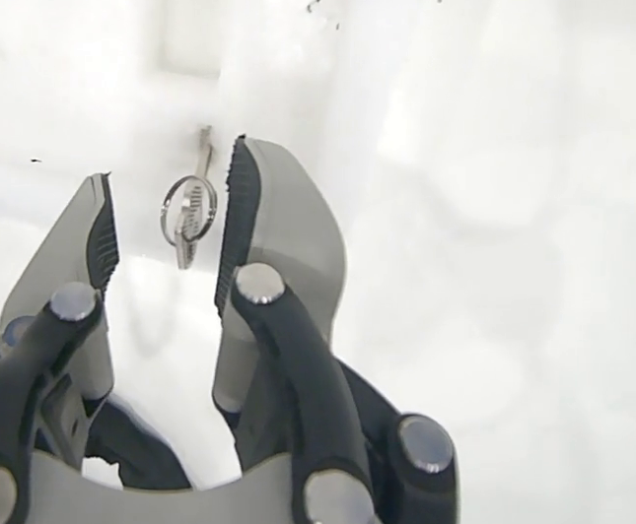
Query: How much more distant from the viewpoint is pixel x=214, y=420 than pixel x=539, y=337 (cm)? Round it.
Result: 4 cm
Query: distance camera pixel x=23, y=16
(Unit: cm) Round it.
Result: 12 cm
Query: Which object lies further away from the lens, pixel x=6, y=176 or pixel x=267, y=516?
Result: pixel x=6, y=176
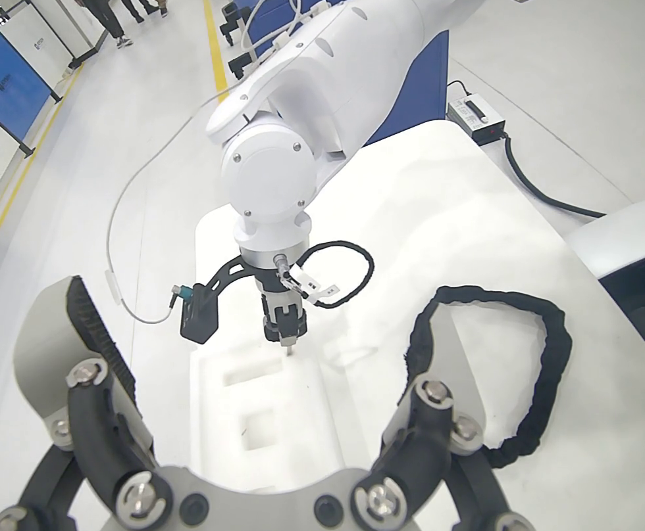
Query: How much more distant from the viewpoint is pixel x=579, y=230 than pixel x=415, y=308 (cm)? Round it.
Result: 30 cm
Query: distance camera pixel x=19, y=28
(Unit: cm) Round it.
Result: 330 cm
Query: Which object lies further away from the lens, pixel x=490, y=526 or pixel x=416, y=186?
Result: pixel x=416, y=186
